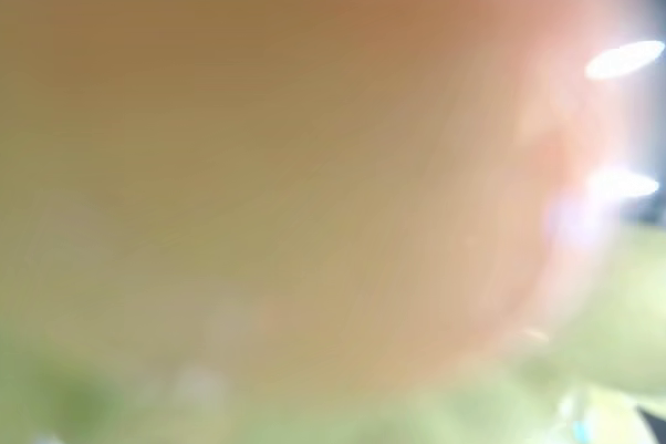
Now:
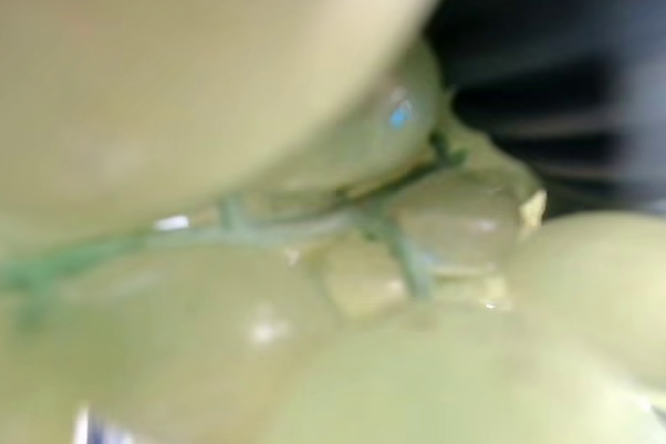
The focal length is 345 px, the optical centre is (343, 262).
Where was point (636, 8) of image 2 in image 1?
out of view
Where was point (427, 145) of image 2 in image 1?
out of view
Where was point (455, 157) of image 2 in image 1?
out of view
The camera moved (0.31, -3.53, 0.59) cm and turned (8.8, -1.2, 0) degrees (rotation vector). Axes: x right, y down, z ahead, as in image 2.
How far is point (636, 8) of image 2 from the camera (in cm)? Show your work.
In image 1: out of view, so can't triangulate
Estimated depth ≈ 4.7 cm
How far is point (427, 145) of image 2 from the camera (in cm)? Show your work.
In image 1: out of view, so can't triangulate
Estimated depth ≈ 7.8 cm
